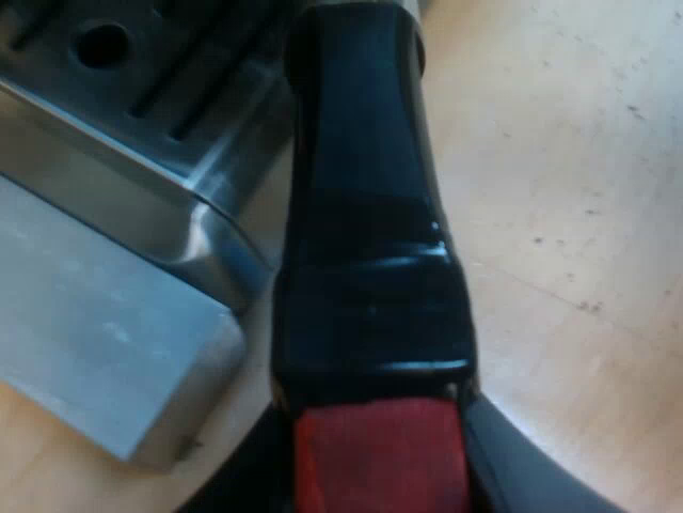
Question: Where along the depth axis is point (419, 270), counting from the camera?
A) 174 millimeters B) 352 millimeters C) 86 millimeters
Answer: C) 86 millimeters

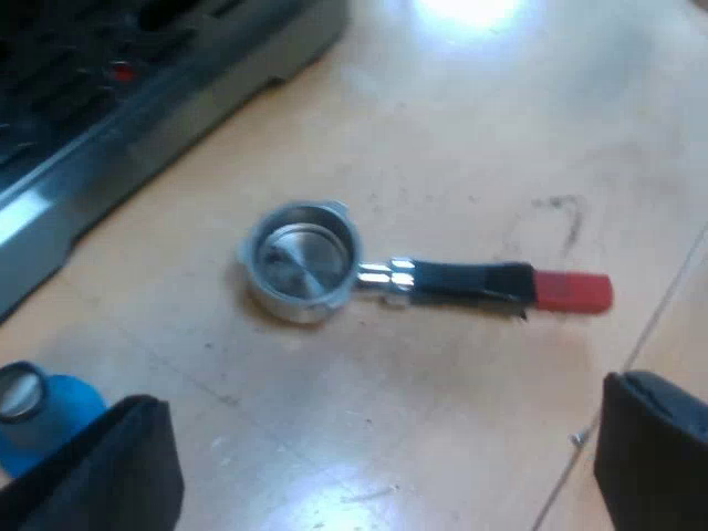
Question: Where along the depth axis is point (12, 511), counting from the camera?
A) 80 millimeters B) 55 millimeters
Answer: A) 80 millimeters

